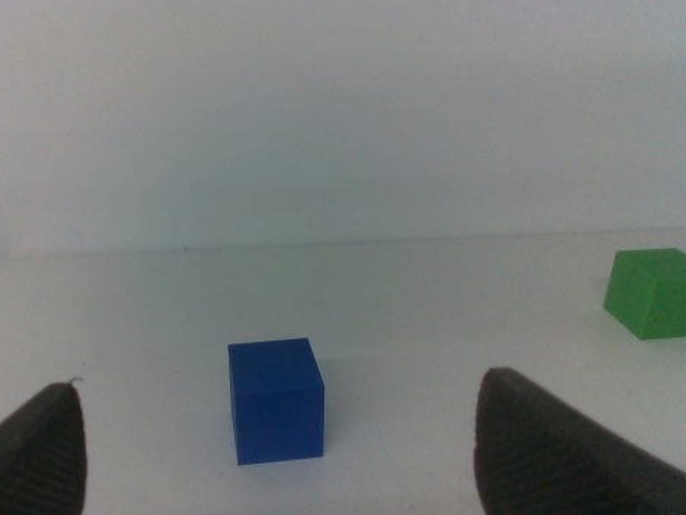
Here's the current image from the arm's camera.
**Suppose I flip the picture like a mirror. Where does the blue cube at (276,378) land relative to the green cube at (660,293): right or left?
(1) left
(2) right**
(2) right

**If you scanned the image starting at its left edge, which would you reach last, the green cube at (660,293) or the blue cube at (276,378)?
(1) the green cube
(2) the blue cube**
(1) the green cube

